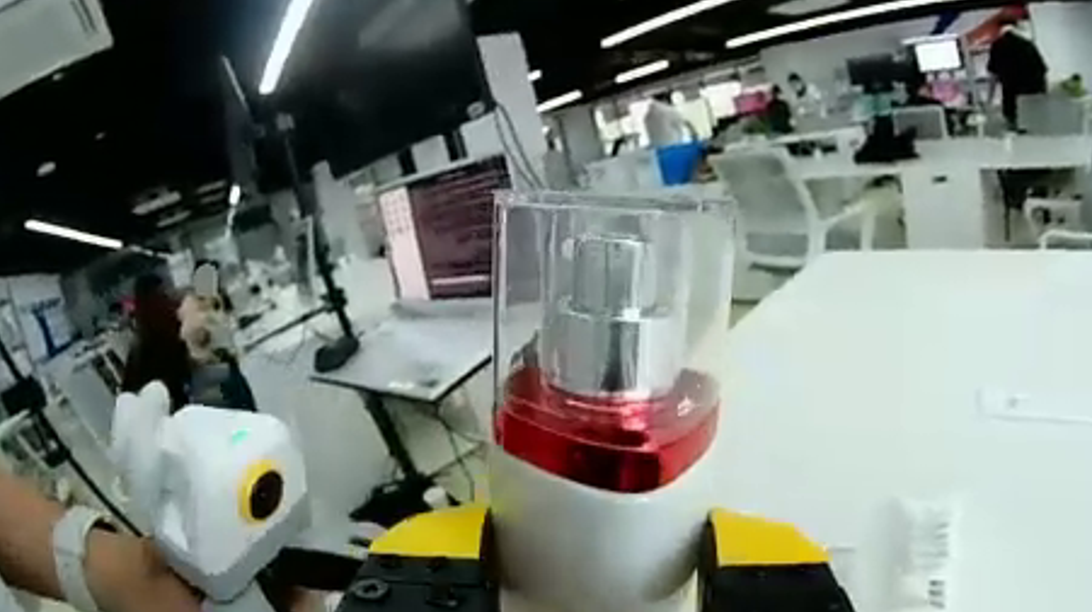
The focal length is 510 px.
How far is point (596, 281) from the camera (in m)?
0.09
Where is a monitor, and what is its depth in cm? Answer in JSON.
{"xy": [441, 214], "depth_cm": 80.9}
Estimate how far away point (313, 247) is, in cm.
124.9
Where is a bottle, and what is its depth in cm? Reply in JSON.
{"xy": [613, 286], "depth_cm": 8.7}
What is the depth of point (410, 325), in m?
0.83
